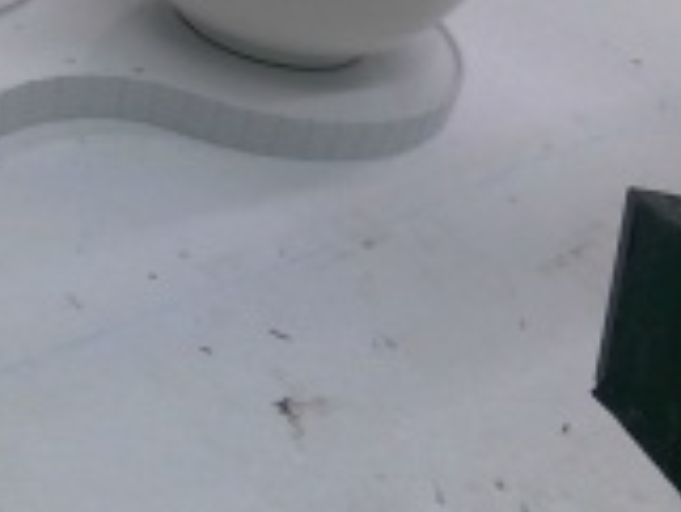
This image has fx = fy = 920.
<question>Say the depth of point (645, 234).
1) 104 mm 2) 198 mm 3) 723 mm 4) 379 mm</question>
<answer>1</answer>
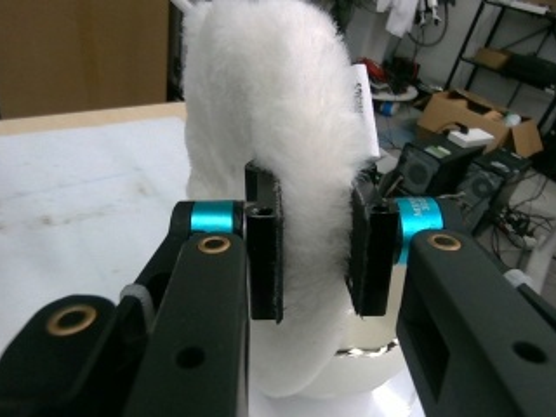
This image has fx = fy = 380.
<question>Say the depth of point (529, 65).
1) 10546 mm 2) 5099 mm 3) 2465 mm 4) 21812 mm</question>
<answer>3</answer>
